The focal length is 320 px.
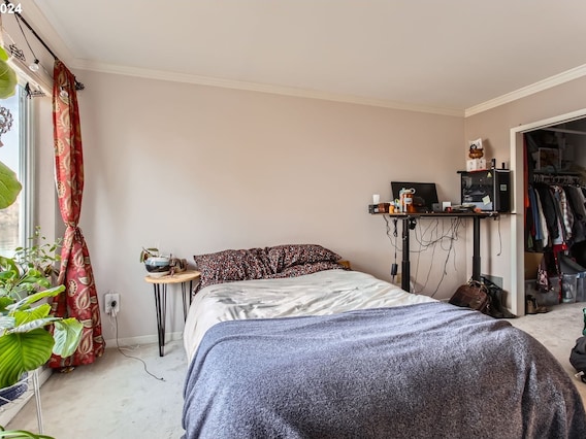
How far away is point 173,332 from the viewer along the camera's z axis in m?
2.92

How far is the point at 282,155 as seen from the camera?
10.6ft

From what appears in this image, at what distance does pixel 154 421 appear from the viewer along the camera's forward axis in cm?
178

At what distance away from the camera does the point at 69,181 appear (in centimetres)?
238

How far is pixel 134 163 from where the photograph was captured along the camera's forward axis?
283 cm

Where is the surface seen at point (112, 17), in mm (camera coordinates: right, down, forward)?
(-1178, -1332, 2122)

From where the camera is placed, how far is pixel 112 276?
278 cm

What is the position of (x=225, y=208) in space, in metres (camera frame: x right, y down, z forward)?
(-0.64, -0.10, 3.04)

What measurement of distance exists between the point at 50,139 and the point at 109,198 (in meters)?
0.59

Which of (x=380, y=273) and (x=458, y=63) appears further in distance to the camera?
(x=380, y=273)

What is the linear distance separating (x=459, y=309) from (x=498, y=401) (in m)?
0.56

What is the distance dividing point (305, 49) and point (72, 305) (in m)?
2.60

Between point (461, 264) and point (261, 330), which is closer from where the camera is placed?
point (261, 330)

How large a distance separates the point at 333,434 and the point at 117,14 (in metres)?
2.61

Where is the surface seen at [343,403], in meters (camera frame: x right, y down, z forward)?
(0.16, 0.57, 0.97)

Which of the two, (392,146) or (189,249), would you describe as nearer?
(189,249)

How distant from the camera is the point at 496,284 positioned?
3.59 metres

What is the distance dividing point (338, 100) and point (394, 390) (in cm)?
305

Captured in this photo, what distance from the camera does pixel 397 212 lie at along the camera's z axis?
10.5 ft

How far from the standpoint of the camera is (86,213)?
2719 mm

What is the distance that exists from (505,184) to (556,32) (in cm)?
160

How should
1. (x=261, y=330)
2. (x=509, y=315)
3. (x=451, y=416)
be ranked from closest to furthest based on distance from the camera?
(x=451, y=416) → (x=261, y=330) → (x=509, y=315)

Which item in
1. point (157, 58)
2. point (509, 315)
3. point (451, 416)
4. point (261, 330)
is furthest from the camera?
point (509, 315)
